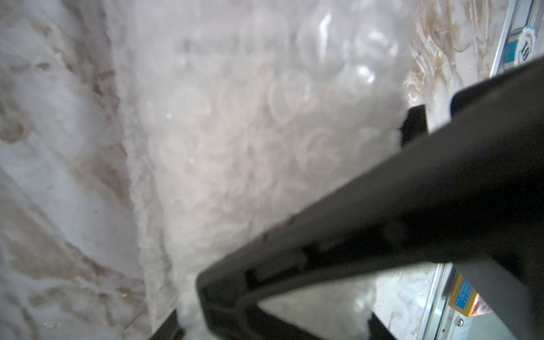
Pixel <363, 325> — depth?

Around 6.2 cm.

How far is pixel <120, 82> from where the picture was taken?

7.6 cm from the camera.

Tell me the distance between the camera and pixel <48, 54>.

Somewhere near 6.8 cm.

